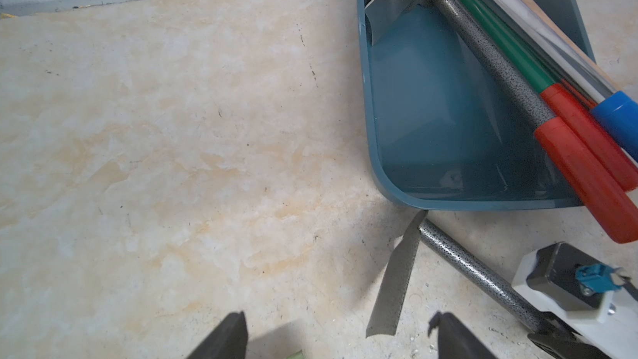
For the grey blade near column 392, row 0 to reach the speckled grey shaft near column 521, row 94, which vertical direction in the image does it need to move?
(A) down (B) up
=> A
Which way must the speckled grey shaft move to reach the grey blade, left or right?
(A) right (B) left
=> B
